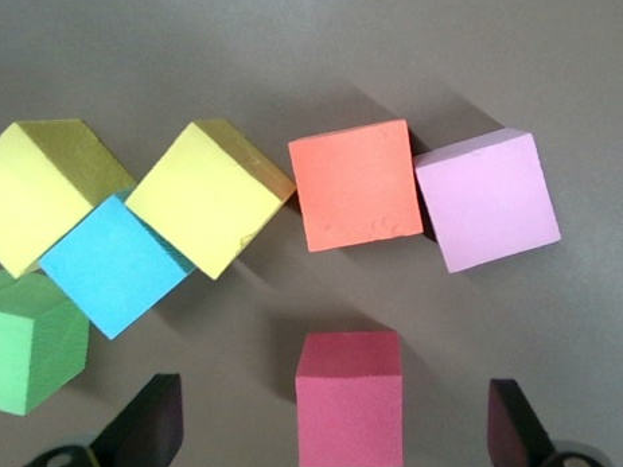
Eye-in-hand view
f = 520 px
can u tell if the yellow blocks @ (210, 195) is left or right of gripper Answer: left
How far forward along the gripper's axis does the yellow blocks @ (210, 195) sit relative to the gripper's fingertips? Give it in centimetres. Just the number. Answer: 11.6
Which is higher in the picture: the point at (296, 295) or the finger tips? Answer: the point at (296, 295)
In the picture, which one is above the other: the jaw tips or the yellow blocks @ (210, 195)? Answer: the yellow blocks @ (210, 195)
